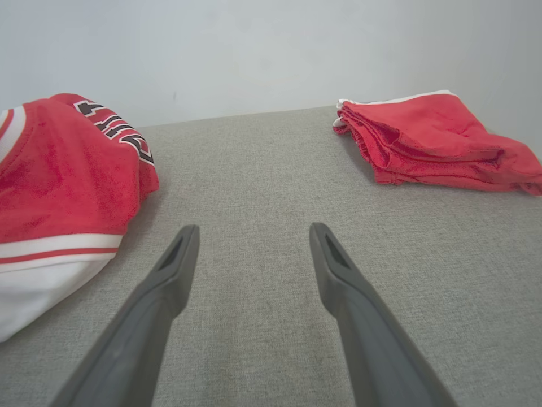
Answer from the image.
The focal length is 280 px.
Of the spot at (394,327) and the spot at (418,195), the one farther from the camera is the spot at (418,195).
Between the spot at (319,39) and the spot at (313,330), the lens is nearest to the spot at (313,330).
Measured from the camera, the closer of the spot at (332,186) and the spot at (232,290) is the spot at (232,290).
The distance between the lens and the spot at (445,360) is one hundred forty-two millimetres.
